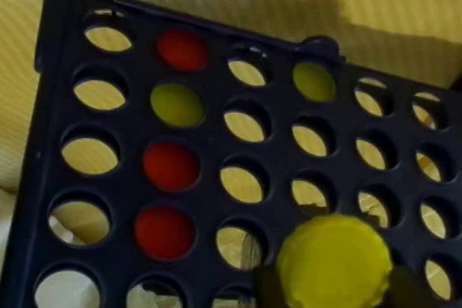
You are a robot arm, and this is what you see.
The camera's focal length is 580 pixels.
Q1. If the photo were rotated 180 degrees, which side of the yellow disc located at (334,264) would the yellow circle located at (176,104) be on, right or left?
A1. right

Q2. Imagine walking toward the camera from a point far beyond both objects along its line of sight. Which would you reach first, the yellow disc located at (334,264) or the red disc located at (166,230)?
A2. the red disc

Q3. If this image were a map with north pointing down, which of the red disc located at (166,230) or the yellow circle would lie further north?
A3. the red disc

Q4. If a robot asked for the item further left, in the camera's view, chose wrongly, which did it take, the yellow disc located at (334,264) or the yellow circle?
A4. the yellow disc

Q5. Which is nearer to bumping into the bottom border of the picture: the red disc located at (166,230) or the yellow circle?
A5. the red disc

